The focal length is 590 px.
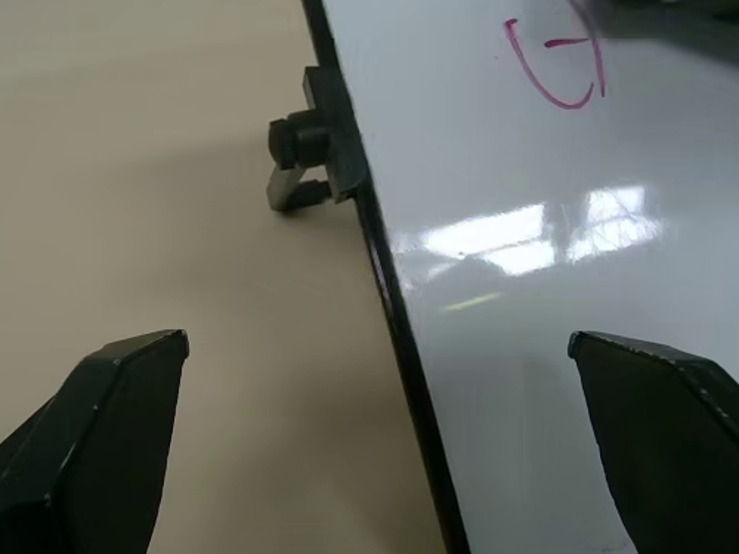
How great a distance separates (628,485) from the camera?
3.46 inches

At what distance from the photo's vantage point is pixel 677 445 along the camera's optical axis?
7.7cm

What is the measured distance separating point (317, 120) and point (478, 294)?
0.05m

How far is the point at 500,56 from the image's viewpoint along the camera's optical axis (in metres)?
0.15

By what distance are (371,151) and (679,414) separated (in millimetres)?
87

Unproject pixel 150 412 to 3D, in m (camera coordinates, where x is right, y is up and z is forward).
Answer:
(-0.032, -0.020, 0.082)

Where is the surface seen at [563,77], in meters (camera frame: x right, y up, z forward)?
(0.050, 0.051, 0.154)

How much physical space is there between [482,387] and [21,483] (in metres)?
0.09

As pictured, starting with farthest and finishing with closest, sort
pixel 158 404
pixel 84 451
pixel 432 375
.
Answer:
pixel 432 375 > pixel 158 404 > pixel 84 451

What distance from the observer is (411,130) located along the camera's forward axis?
0.14 m

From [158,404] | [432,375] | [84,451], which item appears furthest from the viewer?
[432,375]

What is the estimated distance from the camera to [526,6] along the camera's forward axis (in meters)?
0.15

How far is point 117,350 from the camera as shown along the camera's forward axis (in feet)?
0.27

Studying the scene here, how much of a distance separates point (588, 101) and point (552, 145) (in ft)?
0.06

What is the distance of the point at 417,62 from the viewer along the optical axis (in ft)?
0.48

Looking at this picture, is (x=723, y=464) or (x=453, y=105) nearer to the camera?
(x=723, y=464)

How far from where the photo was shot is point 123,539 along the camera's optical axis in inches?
2.76

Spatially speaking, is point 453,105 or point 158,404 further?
point 453,105

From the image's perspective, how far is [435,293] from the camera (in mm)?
133

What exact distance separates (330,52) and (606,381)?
3.80 inches

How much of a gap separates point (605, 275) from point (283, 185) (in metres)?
0.10

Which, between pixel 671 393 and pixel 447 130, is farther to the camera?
pixel 447 130

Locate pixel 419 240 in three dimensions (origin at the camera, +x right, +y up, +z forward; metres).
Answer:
(0.011, 0.008, 0.136)
